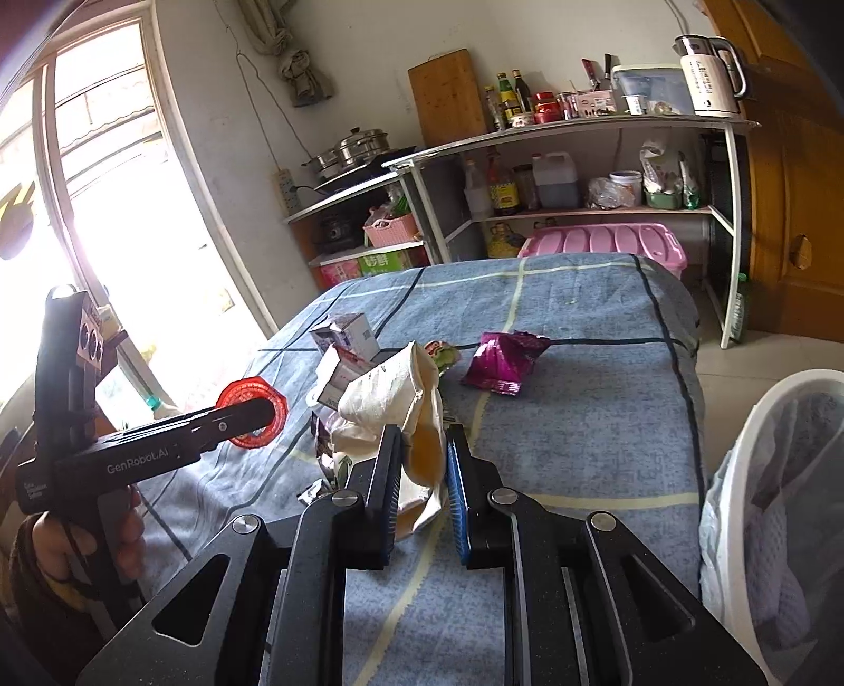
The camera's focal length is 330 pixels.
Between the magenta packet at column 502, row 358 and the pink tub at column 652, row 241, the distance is 91 cm.
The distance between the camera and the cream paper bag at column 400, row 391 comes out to 13 cm.
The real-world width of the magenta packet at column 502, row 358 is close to 5 cm.
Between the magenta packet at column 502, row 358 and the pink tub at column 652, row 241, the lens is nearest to the magenta packet.
